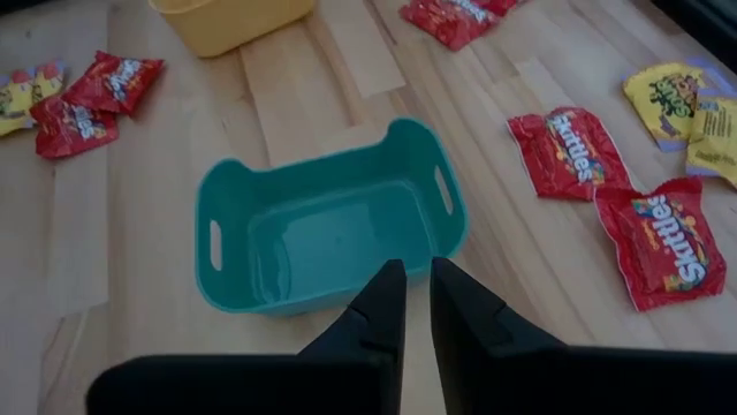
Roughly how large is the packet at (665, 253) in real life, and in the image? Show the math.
Real span ~ 6.8 cm
Edges: (648, 194), (680, 301)
Span in pixels = sqrt((680 - 648)**2 + (301 - 194)**2) = 112 px
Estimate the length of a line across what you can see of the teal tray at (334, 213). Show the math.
Real span ~ 15.5 cm
Edges: (196, 253), (458, 191)
Span in pixels = sqrt((458 - 196)**2 + (253 - 191)**2) = 269 px
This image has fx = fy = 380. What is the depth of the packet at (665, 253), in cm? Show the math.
Depth = focal length * real span / span in pixels = 380 * 6.8 / 112 = 23.1 cm
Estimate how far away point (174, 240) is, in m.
0.286
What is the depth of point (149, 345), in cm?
25.2
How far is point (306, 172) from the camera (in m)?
0.266
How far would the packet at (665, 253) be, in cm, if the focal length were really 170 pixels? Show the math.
Depth = focal length * real span / span in pixels = 170 * 6.8 / 112 = 10.3 cm
